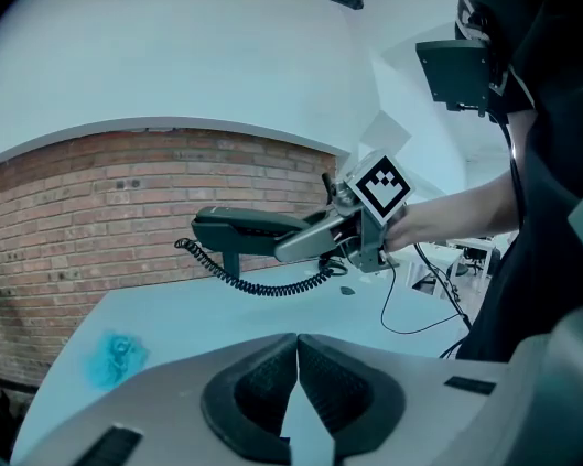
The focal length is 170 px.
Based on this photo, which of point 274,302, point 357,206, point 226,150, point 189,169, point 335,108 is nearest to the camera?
point 357,206

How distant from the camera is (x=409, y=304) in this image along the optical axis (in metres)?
0.471

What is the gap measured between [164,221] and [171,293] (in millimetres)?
299

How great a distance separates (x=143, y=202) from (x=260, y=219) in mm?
678

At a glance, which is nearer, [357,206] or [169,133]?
[357,206]

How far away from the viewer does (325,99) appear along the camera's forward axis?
2.533 feet

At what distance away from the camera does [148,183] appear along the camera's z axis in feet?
1.837

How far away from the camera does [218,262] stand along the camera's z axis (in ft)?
2.430

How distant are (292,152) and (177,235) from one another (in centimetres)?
70.4

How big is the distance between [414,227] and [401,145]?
3.763 feet

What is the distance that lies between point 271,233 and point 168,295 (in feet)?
1.921

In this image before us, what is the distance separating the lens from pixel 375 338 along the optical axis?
335 mm

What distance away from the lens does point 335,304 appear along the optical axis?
50.9 centimetres

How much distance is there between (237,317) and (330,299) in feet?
1.031

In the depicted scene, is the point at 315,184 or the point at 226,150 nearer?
the point at 226,150

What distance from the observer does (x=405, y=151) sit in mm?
1237

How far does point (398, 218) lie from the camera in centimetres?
19.2

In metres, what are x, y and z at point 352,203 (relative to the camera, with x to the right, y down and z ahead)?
(0.068, -0.034, 0.180)

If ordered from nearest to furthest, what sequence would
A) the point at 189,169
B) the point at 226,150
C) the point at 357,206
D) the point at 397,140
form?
the point at 357,206
the point at 189,169
the point at 226,150
the point at 397,140

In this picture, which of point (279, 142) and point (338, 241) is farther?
point (279, 142)

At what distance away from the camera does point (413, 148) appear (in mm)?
1332

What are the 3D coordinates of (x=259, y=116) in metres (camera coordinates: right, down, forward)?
(-0.134, -0.494, 0.628)

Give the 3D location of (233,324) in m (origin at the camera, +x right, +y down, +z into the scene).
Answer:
(-0.163, 0.250, 0.405)
